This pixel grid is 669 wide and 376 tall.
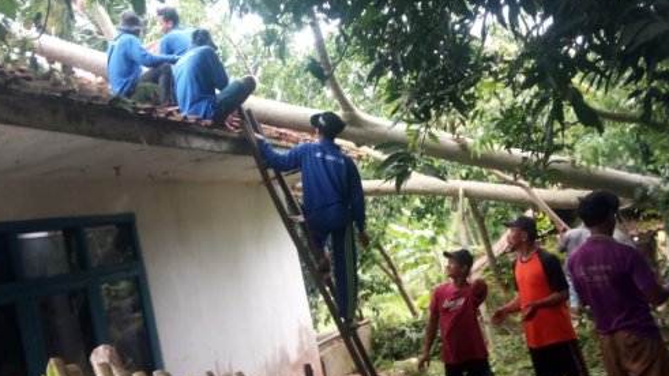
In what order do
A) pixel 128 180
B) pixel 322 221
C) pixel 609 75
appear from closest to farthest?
pixel 609 75
pixel 322 221
pixel 128 180

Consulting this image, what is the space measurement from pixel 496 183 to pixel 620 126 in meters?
2.90

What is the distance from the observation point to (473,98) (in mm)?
5563

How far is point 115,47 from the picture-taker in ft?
25.1

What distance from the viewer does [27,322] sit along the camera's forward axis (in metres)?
6.12

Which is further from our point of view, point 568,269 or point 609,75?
point 568,269

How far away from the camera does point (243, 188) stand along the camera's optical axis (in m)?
10.0

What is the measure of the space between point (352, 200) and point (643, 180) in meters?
5.69

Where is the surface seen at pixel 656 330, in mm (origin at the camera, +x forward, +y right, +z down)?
(5155, 1852, 820)

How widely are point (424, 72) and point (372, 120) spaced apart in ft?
10.0

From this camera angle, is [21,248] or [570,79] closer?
[570,79]

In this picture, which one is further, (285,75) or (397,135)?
(285,75)

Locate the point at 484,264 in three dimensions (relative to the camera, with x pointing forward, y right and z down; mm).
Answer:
(14641, 2442, 1253)

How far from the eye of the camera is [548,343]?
647 centimetres

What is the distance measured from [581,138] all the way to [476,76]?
16.4ft

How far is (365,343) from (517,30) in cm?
999

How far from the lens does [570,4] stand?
4.12 meters

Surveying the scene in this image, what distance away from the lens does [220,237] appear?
9241 millimetres

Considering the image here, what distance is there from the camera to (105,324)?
22.7ft

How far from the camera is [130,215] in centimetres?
762

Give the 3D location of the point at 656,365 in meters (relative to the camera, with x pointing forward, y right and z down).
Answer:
(5.09, 1.83, 1.01)

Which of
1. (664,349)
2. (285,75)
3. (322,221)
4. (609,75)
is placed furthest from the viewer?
(285,75)

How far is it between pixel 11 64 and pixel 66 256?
165 cm
